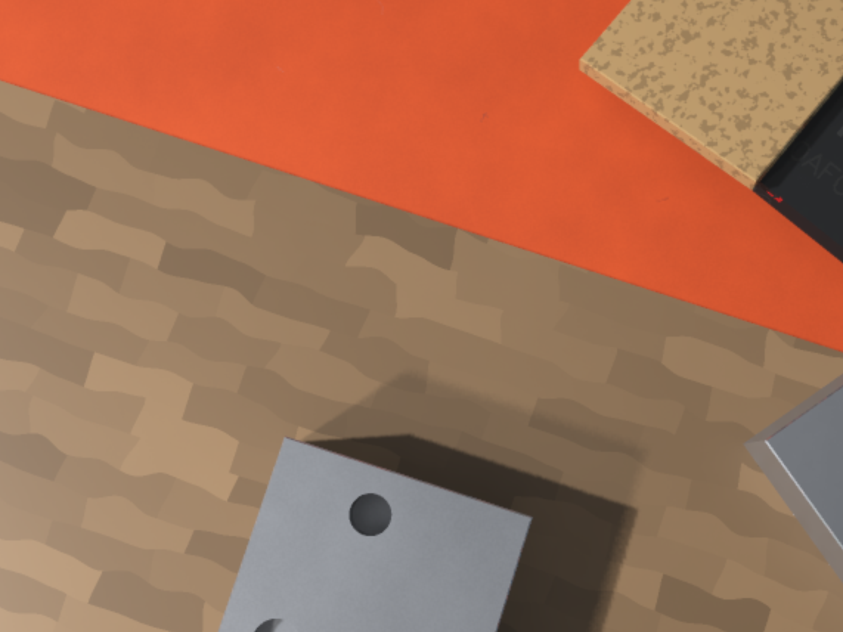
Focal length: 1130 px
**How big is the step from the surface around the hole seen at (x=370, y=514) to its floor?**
1.6 centimetres

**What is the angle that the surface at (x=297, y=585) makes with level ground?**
0 deg

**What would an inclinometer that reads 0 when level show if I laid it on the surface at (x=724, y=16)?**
9 deg

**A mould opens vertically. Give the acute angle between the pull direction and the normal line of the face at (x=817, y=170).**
0 deg

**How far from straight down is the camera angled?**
9 deg

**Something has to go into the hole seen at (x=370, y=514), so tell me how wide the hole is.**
1.3 centimetres

